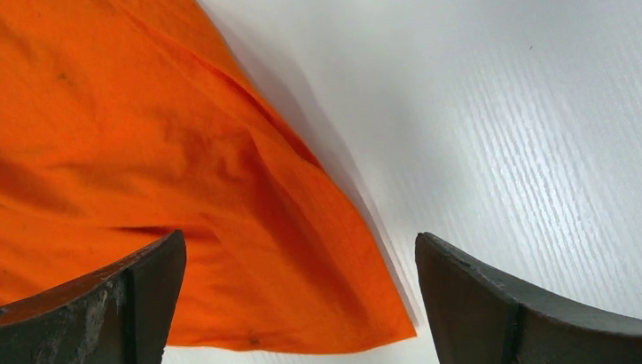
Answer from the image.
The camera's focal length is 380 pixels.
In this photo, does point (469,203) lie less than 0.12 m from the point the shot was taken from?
No.
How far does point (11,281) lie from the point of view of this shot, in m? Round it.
0.30 m.
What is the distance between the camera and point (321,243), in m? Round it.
0.23 m.
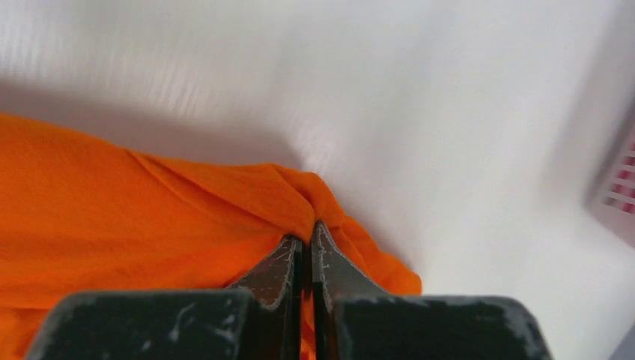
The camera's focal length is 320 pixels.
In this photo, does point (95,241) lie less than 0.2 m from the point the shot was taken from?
Yes.
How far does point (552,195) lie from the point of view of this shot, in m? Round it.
0.26 m.
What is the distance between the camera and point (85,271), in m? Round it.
0.15 m.
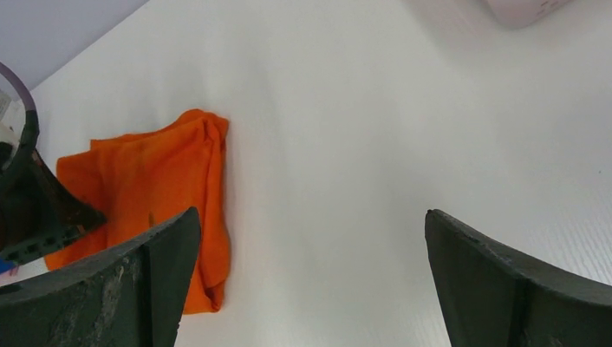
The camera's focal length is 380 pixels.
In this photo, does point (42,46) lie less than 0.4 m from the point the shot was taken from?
No.
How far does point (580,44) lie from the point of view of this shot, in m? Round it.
0.27 m.
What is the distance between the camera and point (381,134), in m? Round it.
0.33 m.
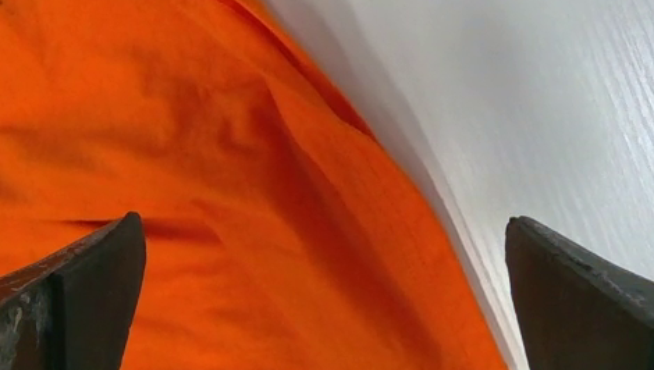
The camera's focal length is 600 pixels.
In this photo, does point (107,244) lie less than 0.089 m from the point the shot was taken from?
No.
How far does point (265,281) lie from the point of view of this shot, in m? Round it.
0.25 m.
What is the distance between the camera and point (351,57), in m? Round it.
0.24 m.
